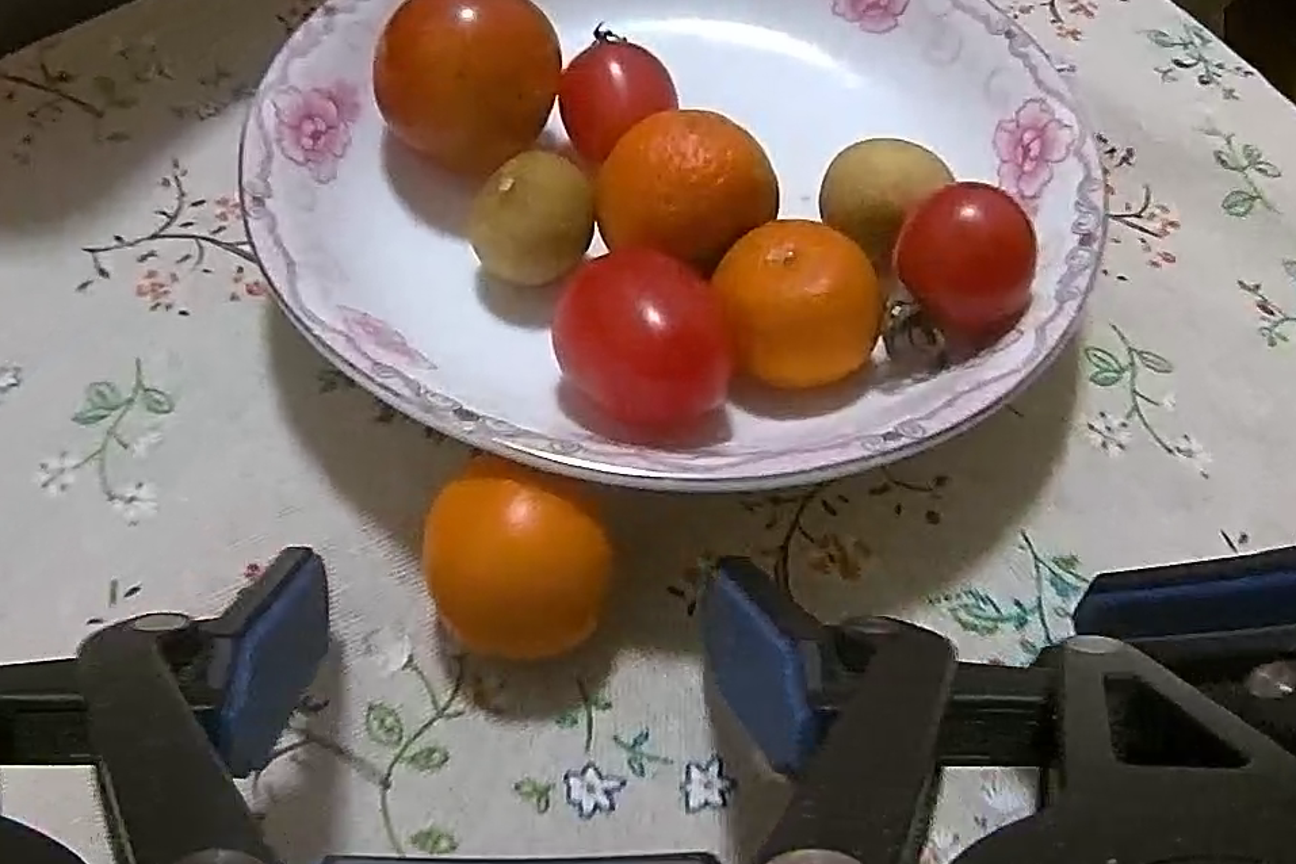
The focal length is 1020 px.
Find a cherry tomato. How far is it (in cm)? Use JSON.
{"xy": [642, 336], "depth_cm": 16.9}
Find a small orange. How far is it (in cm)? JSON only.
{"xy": [799, 287], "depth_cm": 17.6}
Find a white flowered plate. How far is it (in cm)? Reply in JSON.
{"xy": [792, 25], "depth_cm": 25.4}
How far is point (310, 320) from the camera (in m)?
0.171
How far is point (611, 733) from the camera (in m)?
0.159
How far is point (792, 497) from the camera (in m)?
0.185
